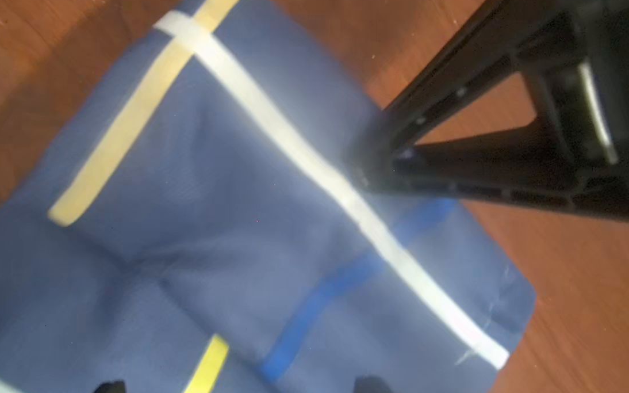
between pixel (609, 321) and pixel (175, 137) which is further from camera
pixel (609, 321)
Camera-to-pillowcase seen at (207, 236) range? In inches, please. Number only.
5.2
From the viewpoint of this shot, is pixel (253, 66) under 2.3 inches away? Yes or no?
No
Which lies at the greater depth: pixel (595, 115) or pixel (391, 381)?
pixel (391, 381)
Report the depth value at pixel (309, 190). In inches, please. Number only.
5.3
